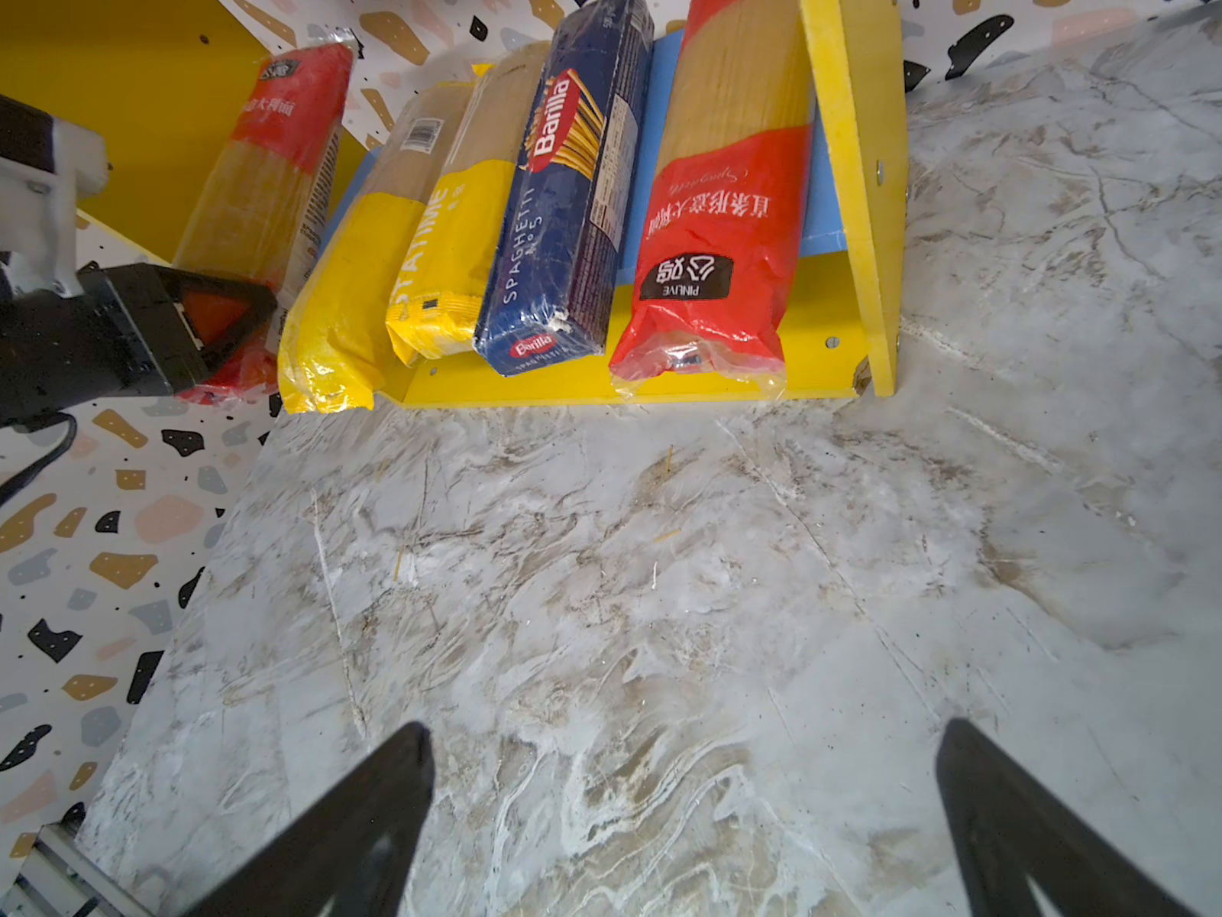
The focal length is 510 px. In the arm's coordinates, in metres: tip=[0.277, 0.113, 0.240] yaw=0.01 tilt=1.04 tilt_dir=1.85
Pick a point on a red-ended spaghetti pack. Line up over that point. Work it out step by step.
Red-ended spaghetti pack: at (725, 215)
Going straight down, the gripper lands at: (858, 753)
Error right in the picture ~ 0.002 m
Error up in the picture ~ 0.189 m
Picture right, in the arm's axes = (cos(yaw), sin(yaw)) = (cos(0.01), sin(0.01)) = (1.000, 0.010)
Picture up, in the arm's axes = (-sin(yaw), cos(yaw)) = (-0.010, 1.000)
Move = error right * picture right + error up * picture up = 0.002 * (1.000, 0.010) + 0.189 * (-0.010, 1.000) = (0.000, 0.189) m
New position = tip + move = (0.277, 0.113) + (0.000, 0.189) = (0.277, 0.302) m
Length of the move = sqrt(0.000**2 + 0.189**2) = 0.189 m
Lined up before moving (within 0.02 m)? 0.189 >= 0.02, so no
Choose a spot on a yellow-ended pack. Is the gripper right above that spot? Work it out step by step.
Yellow-ended pack: at (440, 284)
Going straight down, the gripper lands at: (858, 753)
Error right in the picture ~ -0.168 m
Error up in the picture ~ 0.222 m
Picture right, in the arm's axes = (cos(yaw), sin(yaw)) = (cos(0.01), sin(0.01)) = (1.000, 0.010)
Picture up, in the arm's axes = (-sin(yaw), cos(yaw)) = (-0.010, 1.000)
Move = error right * picture right + error up * picture up = -0.168 * (1.000, 0.010) + 0.222 * (-0.010, 1.000) = (-0.170, 0.220) m
New position = tip + move = (0.277, 0.113) + (-0.170, 0.220) = (0.107, 0.333) m
Length of the move = sqrt((-0.170)**2 + 0.220**2) = 0.278 m
Lined up (within 0.02 m)? 0.278 >= 0.02, so no
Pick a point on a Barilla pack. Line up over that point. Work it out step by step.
Barilla pack: at (552, 281)
Going straight down, the gripper lands at: (858, 753)
Error right in the picture ~ -0.082 m
Error up in the picture ~ 0.183 m
Picture right, in the arm's axes = (cos(yaw), sin(yaw)) = (cos(0.01), sin(0.01)) = (1.000, 0.010)
Picture up, in the arm's axes = (-sin(yaw), cos(yaw)) = (-0.010, 1.000)
Move = error right * picture right + error up * picture up = -0.082 * (1.000, 0.010) + 0.183 * (-0.010, 1.000) = (-0.084, 0.182) m
New position = tip + move = (0.277, 0.113) + (-0.084, 0.182) = (0.193, 0.295) m
Length of the move = sqrt((-0.084)**2 + 0.182**2) = 0.200 m
Lined up before moving (within 0.02 m)? 0.200 >= 0.02, so no
